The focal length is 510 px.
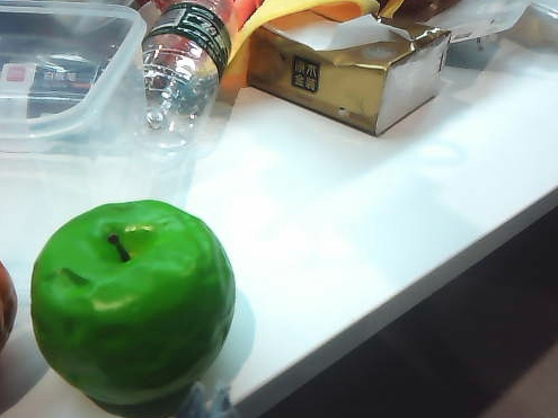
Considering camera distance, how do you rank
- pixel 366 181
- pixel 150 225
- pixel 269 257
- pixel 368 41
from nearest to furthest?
pixel 150 225
pixel 269 257
pixel 366 181
pixel 368 41

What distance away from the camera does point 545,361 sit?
107.7 cm

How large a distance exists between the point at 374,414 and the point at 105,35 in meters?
0.838

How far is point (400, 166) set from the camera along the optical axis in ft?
1.181

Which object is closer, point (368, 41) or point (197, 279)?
point (197, 279)

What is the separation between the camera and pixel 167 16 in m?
0.382

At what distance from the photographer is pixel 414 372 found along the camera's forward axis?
3.411ft

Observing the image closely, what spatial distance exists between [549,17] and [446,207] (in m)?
0.319

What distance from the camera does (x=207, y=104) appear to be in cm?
36.3

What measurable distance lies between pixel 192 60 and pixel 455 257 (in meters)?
0.218

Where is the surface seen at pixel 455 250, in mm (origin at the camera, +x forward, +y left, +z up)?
(295, -100, -24)

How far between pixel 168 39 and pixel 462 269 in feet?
0.818

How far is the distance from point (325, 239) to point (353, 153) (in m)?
0.096

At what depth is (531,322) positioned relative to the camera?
3.779 feet

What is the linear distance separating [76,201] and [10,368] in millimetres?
118

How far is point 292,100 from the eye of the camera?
0.422 m

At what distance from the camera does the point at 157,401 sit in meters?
0.216

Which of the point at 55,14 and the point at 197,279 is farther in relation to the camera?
the point at 55,14

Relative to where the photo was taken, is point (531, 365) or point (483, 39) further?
point (531, 365)

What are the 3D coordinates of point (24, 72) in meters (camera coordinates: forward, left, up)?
(0.375, 0.189, 0.101)

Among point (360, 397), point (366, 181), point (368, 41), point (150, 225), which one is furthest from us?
point (360, 397)

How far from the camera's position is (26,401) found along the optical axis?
0.696 feet

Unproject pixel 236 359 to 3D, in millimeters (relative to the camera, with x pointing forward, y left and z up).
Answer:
(232, 19, -69)
